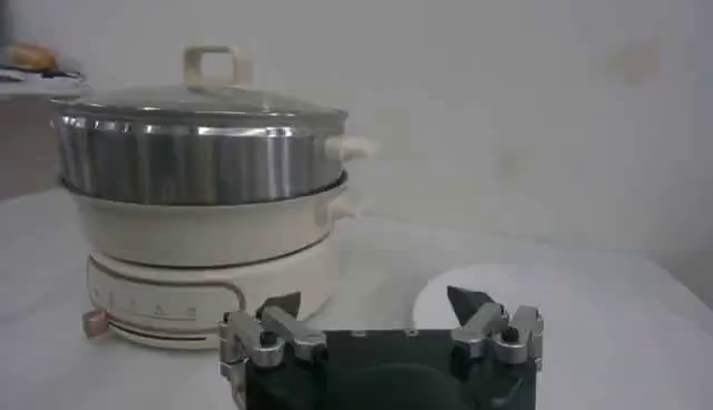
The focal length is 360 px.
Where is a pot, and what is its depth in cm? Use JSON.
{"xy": [206, 142], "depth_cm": 27.9}
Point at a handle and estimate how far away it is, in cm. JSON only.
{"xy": [196, 80], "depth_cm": 40.0}
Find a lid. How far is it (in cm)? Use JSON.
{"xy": [196, 104], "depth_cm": 30.1}
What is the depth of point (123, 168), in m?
0.278
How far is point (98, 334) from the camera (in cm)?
34.1
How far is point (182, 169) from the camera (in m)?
0.280
